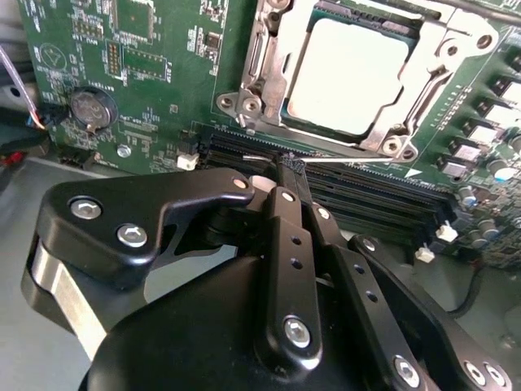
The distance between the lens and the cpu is 133 mm.
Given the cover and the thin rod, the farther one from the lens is the thin rod.
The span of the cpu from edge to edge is 43 mm.
